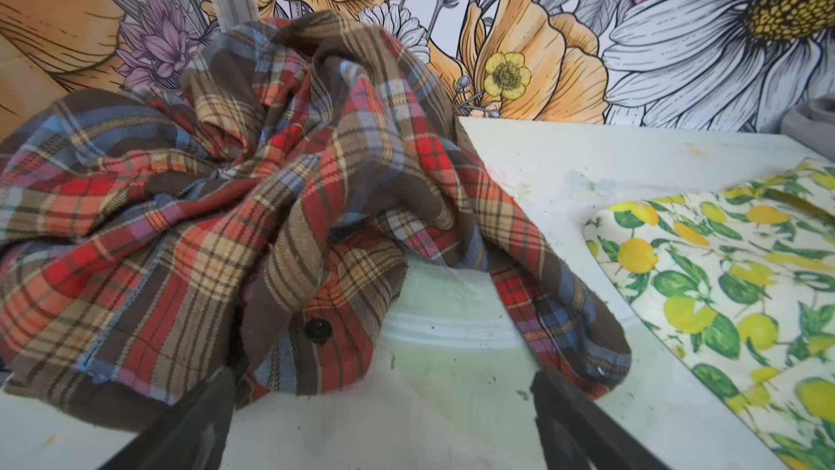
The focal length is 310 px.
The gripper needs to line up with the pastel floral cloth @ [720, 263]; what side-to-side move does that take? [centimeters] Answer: Right by 23cm
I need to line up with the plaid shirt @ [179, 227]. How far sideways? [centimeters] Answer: Left by 9cm
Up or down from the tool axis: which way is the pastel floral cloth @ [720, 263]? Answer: Down
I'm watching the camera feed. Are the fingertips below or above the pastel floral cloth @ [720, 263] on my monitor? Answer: Below
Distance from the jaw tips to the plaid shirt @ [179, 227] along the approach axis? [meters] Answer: 0.07m
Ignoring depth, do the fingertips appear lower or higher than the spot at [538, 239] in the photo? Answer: Lower
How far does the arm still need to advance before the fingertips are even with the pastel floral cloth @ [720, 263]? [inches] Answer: 4in
